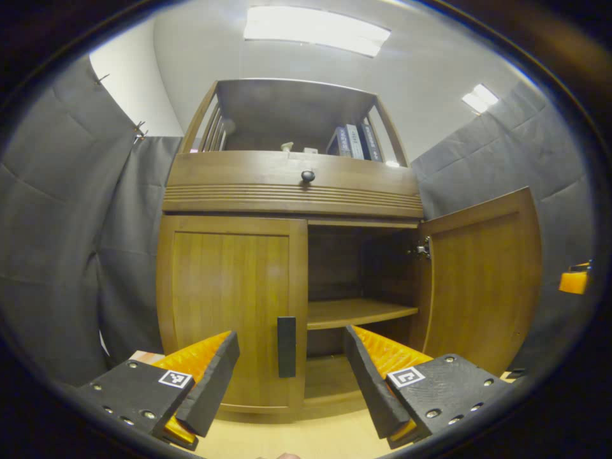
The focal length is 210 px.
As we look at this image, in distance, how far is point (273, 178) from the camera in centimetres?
40.9

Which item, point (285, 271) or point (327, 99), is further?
point (327, 99)

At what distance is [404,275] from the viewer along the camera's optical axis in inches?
19.90

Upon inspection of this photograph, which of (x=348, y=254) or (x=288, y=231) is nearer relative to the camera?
(x=288, y=231)

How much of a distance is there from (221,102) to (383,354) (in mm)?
970

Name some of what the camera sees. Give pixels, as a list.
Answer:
- square black-white marker tag [407, 377]

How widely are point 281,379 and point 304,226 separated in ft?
1.224

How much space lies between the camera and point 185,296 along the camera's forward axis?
31.5 centimetres

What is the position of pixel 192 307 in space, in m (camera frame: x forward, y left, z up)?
(0.314, 0.210, -0.167)

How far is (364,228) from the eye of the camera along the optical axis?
47.0 centimetres

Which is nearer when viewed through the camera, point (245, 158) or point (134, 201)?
point (245, 158)

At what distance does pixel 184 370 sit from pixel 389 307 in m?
0.528

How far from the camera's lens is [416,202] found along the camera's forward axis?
1.501 feet

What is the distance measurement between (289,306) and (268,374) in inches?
7.22

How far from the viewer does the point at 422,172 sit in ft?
3.987

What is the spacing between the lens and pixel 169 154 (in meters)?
0.999

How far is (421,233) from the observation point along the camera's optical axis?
1.453ft

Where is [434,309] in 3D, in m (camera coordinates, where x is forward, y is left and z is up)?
(0.358, -0.292, -0.198)
